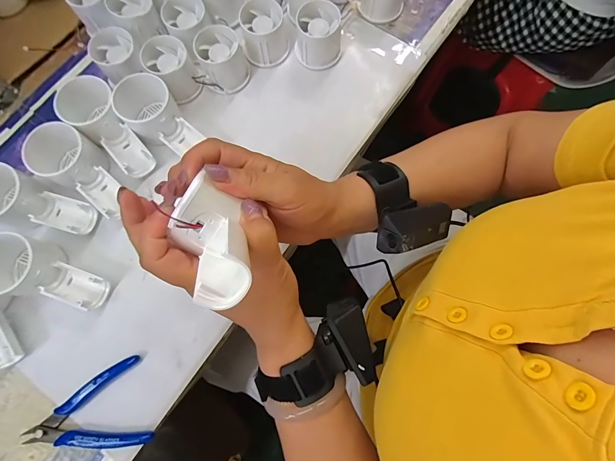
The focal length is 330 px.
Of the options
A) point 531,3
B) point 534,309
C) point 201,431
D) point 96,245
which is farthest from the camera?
point 201,431

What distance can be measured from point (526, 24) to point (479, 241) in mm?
632

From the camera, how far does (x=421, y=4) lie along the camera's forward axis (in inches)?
17.15

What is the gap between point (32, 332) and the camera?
1.129 ft

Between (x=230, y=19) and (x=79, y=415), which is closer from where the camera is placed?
(x=79, y=415)

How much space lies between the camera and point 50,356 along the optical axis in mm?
338

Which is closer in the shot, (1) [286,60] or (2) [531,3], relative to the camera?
(1) [286,60]

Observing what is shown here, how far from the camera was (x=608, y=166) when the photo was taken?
220 millimetres

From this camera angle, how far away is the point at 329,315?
0.278 metres

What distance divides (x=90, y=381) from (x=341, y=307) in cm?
26.2

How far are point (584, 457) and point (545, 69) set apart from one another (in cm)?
82.4

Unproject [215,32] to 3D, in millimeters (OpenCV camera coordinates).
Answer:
(-105, -227, 380)

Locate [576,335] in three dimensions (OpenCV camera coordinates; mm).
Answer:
(138, 54, 170)

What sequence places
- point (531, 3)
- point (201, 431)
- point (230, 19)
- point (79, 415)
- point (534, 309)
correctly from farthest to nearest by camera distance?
point (201, 431)
point (531, 3)
point (230, 19)
point (79, 415)
point (534, 309)

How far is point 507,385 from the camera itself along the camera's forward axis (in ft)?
0.591

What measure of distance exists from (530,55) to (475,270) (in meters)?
0.698

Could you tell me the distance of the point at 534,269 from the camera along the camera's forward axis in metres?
0.208

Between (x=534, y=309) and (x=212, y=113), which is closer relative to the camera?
(x=534, y=309)

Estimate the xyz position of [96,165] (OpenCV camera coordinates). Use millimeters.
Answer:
(-232, -72, 365)

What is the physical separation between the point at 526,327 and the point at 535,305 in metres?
0.015

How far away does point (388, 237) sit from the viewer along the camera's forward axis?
0.870 ft

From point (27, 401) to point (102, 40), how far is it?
397 millimetres

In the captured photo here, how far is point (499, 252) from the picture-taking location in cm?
23.1
